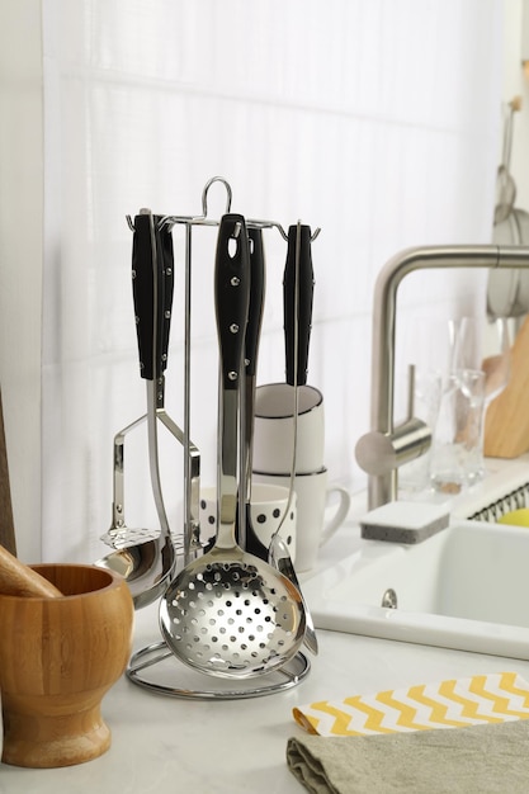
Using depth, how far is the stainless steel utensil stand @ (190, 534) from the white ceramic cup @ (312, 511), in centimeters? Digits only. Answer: 27
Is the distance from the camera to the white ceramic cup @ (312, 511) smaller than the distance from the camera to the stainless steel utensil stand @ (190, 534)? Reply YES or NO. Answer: NO
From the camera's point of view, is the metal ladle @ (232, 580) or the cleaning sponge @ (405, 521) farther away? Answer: cleaning sponge
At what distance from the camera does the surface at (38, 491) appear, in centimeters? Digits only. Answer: 145
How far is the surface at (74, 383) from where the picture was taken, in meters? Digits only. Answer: 1.50
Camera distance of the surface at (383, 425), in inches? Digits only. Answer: 72
